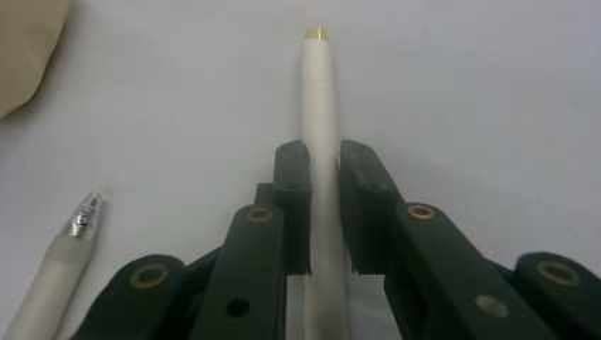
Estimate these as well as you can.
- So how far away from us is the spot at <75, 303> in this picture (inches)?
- 3.9 inches
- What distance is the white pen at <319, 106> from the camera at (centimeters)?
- 10.3 centimeters
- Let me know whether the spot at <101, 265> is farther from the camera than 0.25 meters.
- no
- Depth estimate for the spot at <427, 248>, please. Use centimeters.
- 6.2 centimeters
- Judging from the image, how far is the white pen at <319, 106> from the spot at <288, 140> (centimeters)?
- 1.6 centimeters
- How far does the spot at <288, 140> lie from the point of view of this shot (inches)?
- 4.3 inches
